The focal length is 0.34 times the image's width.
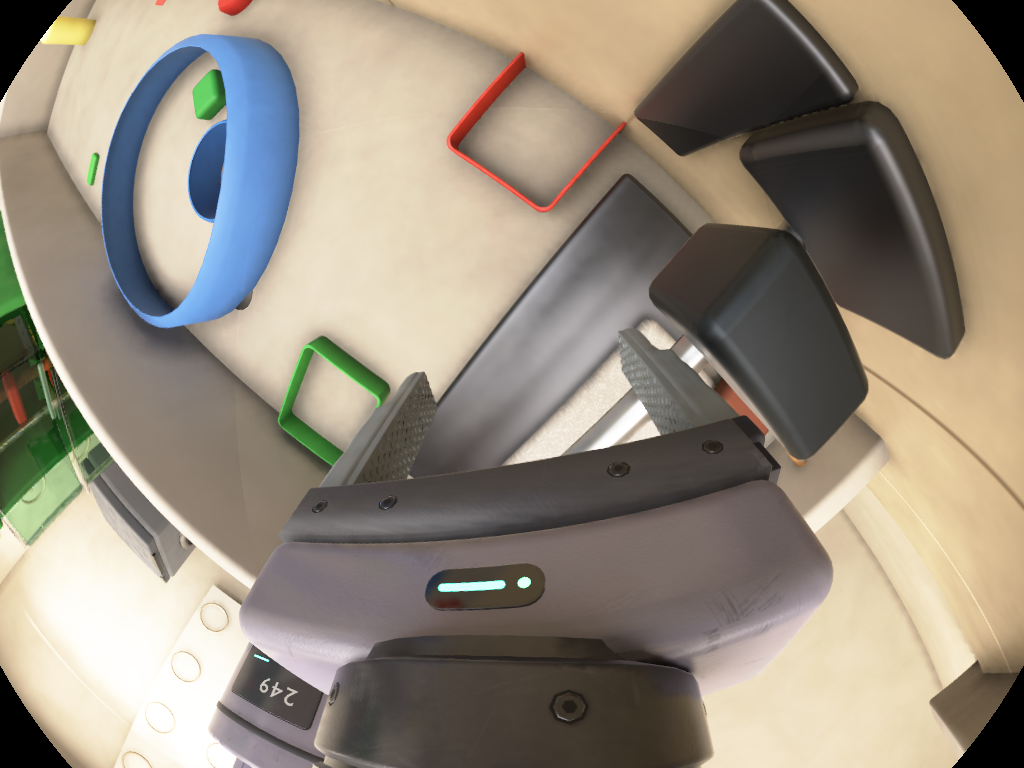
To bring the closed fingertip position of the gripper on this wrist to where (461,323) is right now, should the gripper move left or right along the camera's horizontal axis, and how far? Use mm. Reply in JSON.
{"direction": "left", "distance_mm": 52}

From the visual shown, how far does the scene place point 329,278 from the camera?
0.303 metres

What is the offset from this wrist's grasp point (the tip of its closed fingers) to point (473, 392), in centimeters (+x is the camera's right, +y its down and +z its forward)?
(-4.2, 1.5, 14.4)

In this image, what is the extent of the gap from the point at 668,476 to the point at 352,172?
336 millimetres

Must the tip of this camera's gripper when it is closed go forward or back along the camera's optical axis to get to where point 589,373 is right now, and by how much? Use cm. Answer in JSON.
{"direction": "forward", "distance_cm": 12.6}

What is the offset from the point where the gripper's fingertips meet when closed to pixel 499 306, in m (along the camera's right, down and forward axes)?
(-0.017, -0.061, 0.119)

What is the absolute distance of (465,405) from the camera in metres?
0.337

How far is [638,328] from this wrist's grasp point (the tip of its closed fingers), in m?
0.141

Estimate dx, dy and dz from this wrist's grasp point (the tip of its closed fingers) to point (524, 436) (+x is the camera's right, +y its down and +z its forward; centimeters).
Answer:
(0.6, 5.9, 16.1)

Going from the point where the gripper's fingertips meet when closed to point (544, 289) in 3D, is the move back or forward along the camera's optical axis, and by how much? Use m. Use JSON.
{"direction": "forward", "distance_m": 0.097}

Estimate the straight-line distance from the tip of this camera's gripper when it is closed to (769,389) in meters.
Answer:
0.120

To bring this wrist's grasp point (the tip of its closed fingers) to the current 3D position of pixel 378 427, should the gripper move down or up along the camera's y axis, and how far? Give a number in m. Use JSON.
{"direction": "down", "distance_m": 0.024}

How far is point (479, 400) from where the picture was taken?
33.3 centimetres

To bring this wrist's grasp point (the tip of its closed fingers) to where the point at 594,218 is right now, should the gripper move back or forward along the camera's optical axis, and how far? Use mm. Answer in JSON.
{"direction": "forward", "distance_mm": 67}

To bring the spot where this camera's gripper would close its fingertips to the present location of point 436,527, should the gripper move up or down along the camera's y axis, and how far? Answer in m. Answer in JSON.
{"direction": "down", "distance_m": 0.034}

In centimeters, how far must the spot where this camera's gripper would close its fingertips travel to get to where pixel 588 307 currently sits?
12.9

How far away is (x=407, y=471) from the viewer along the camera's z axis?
0.467 ft

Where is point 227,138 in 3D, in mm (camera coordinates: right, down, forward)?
(-242, -209, 176)

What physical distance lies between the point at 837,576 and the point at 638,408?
2012mm

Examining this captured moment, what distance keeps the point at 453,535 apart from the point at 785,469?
0.420m
